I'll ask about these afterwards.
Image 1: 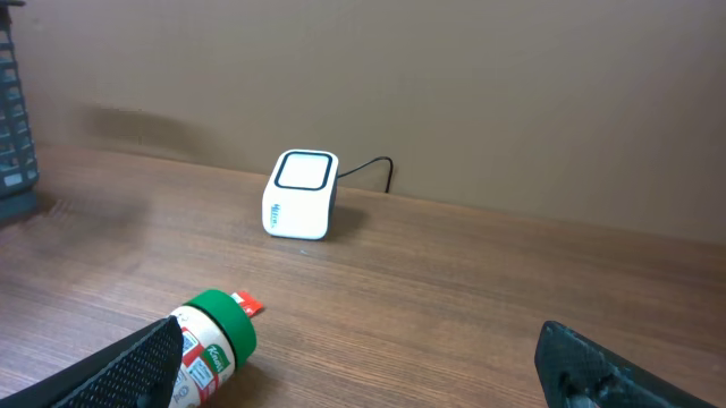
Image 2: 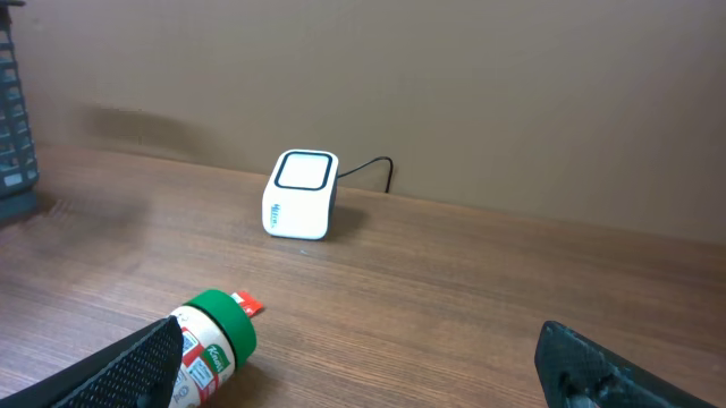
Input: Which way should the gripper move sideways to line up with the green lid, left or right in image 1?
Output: left
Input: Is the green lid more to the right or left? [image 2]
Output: left
